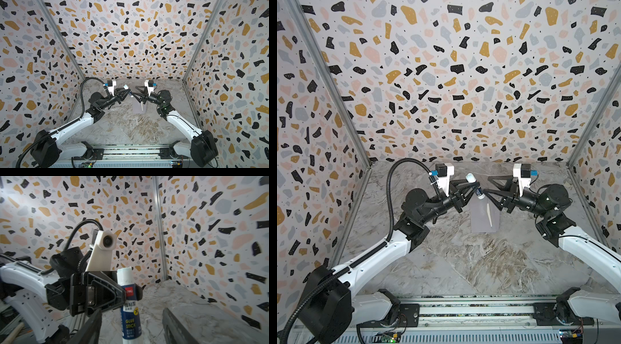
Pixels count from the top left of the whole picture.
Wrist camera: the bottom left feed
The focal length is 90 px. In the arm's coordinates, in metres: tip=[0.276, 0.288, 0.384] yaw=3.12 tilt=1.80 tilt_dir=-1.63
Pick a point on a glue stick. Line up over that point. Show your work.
Glue stick: pixel (129, 321)
Spot straight below the gripper: (136, 342)
Error right in the picture ~ -0.005 m
Error up in the picture ~ 0.012 m
Picture right, in the arm's axes = (cos(yaw), sin(yaw)) = (cos(3.12), sin(3.12)) = (-1.000, 0.022)
Picture up, in the arm's axes = (-sin(yaw), cos(yaw)) = (-0.022, -1.000)
Move = error right * picture right + error up * picture up = -0.005 * (-1.000, 0.022) + 0.012 * (-0.022, -1.000) = (0.005, -0.012) m
New position = tip + move = (0.276, 0.288) + (0.005, -0.012) = (0.281, 0.276) m
Length of the move = sqrt(0.005**2 + (-0.012)**2) = 0.013 m
Already lined up (within 0.02 m)? 0.013 < 0.02, so yes
